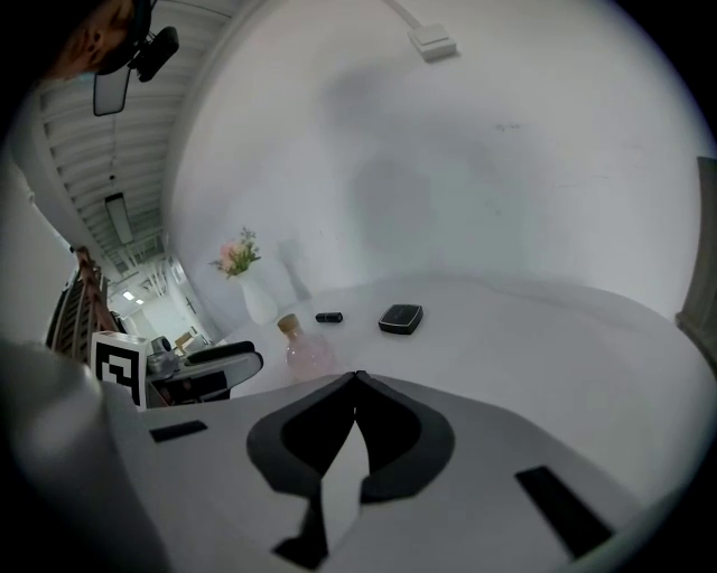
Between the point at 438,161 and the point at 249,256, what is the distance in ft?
1.895

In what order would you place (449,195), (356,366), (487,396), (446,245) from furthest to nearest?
(446,245)
(449,195)
(356,366)
(487,396)

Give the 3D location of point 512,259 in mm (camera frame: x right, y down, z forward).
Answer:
(377, -70, 327)

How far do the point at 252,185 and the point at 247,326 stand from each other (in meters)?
0.576

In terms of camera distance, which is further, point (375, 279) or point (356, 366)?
point (375, 279)

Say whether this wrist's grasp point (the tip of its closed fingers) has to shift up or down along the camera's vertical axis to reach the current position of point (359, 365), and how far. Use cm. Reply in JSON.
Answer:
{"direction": "down", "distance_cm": 6.6}

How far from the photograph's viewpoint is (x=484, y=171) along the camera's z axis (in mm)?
277

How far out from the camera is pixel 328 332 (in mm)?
359

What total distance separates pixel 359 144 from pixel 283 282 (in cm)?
61.8

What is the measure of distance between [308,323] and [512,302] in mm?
452

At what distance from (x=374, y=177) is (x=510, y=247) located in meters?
0.380

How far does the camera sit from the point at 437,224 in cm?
37.9

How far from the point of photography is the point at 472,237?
0.355m

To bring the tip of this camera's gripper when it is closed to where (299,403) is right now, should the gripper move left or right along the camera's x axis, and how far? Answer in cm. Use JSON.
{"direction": "left", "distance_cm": 2.1}

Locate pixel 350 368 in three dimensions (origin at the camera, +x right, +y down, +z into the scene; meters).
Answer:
(-0.013, 0.124, 0.242)

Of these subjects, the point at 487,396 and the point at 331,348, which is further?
the point at 331,348

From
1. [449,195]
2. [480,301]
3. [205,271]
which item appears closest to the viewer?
[480,301]

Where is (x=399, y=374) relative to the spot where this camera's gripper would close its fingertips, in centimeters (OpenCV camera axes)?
(6.0, 6.1, 9.7)

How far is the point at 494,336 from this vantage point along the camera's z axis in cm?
19.1

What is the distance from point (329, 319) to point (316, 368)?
15.7 cm

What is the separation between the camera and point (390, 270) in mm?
493

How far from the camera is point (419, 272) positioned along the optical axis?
45.6 cm

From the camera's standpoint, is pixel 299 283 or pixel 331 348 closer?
pixel 331 348

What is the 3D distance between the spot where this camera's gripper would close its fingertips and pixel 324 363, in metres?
0.168

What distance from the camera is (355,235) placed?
490mm

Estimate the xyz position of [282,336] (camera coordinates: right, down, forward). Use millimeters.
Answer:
(-203, 131, 421)

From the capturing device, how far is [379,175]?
0.382 metres
